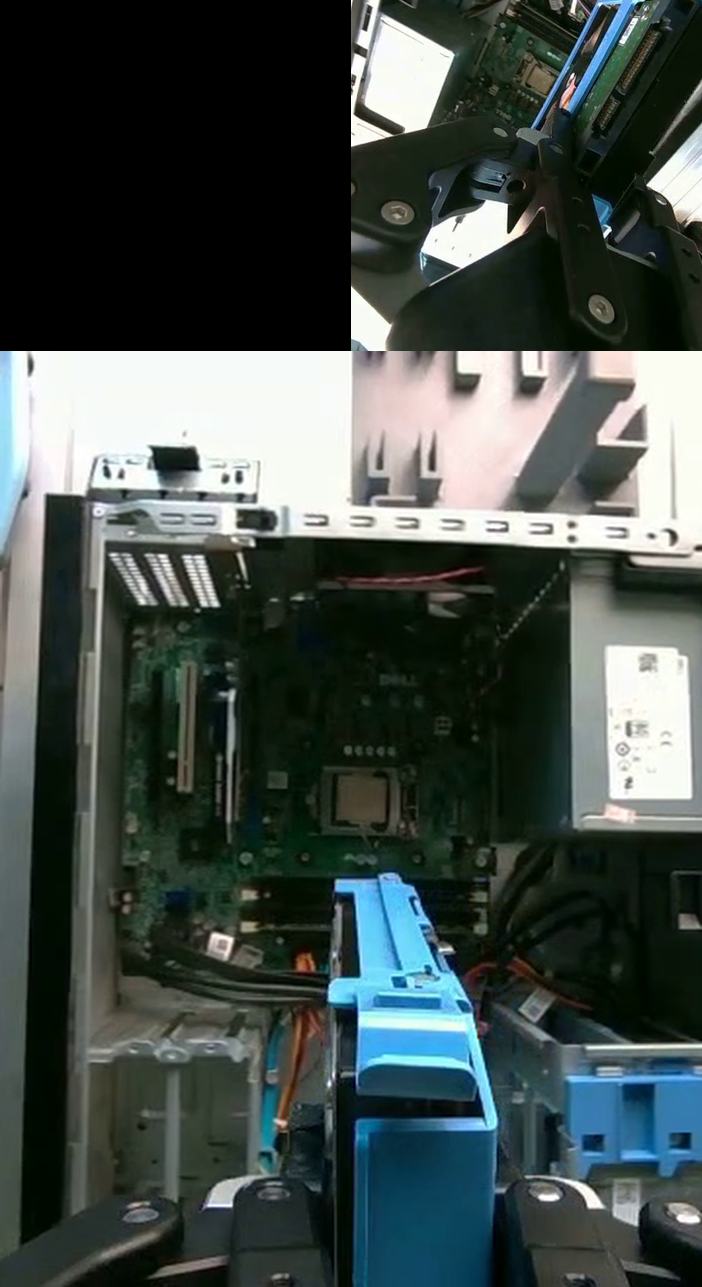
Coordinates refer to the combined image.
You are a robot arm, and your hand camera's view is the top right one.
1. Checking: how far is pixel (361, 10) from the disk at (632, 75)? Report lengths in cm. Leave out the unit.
32.6
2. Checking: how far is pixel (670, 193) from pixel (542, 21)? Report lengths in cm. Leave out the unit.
37.2
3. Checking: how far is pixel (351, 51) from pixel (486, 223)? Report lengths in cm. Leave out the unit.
42.2
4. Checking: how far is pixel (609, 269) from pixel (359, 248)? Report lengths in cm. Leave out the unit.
5.2
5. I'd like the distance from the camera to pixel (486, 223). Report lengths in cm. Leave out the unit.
70.9
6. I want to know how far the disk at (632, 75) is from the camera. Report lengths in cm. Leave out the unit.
11.3
